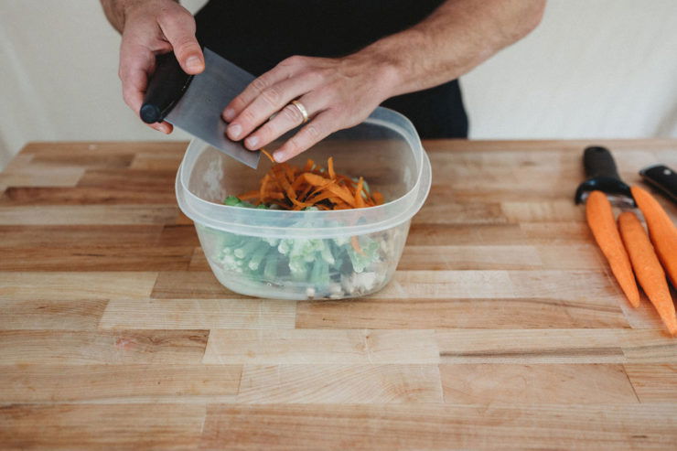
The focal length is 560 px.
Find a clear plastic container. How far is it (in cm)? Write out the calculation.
Pixel: (309, 234)
Edge pixels: (199, 240), (428, 190)
Apparent size = sqrt((428 - 199)^2 + (240 - 190)^2) = 234 px
Physical size: about 19.2 cm
Depth = focal length * physical size / apparent size = 560 * 19.2 / 234 = 45.9 cm
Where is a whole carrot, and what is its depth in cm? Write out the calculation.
Pixel: (611, 243)
Edge pixels: (591, 192), (636, 306)
Apparent size = sqrt((636 - 591)^2 + (306 - 192)^2) = 123 px
Physical size: about 11.7 cm
Depth = focal length * physical size / apparent size = 560 * 11.7 / 123 = 53.3 cm
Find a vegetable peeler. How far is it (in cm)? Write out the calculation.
Pixel: (603, 177)
Edge pixels: (584, 151), (624, 206)
Apparent size = sqrt((624 - 584)^2 + (206 - 151)^2) = 68 px
Physical size: about 7.3 cm
Depth = focal length * physical size / apparent size = 560 * 7.3 / 68 = 60.1 cm
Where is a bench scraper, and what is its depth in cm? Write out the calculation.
Pixel: (198, 101)
Edge pixels: (155, 69), (260, 152)
Apparent size = sqrt((260 - 155)^2 + (152 - 69)^2) = 134 px
Physical size: about 10.2 cm
Depth = focal length * physical size / apparent size = 560 * 10.2 / 134 = 42.6 cm
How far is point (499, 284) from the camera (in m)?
0.51
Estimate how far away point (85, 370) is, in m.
0.43
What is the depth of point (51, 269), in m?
0.52
